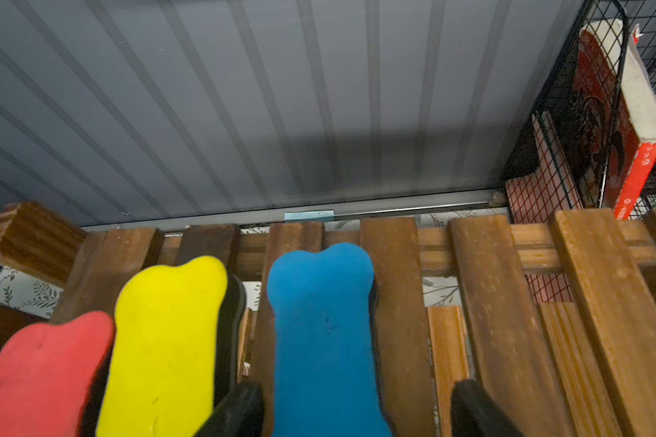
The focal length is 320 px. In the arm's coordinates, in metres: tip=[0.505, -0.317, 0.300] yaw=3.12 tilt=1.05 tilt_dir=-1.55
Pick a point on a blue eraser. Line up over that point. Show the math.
Blue eraser: at (326, 350)
Going straight down, the gripper lands at: (351, 396)
Error right in the picture ≈ -0.007 m
Error up in the picture ≈ 0.011 m
Picture right, in the arm's axes = (cos(yaw), sin(yaw)) = (cos(3.12), sin(3.12)) = (-1.000, 0.022)
Picture up, in the arm's axes = (-sin(yaw), cos(yaw)) = (-0.022, -1.000)
Move = error right × picture right + error up × picture up = -0.007 × (-1.000, 0.022) + 0.011 × (-0.022, -1.000) = (0.007, -0.011) m
Target = tip + move = (0.505, -0.317) + (0.007, -0.011) = (0.512, -0.328) m
Length of the move = √(0.007² + (-0.011)²) = 0.013 m
Lined up before the move (within 0.02 m)? 0.013 < 0.02, so yes
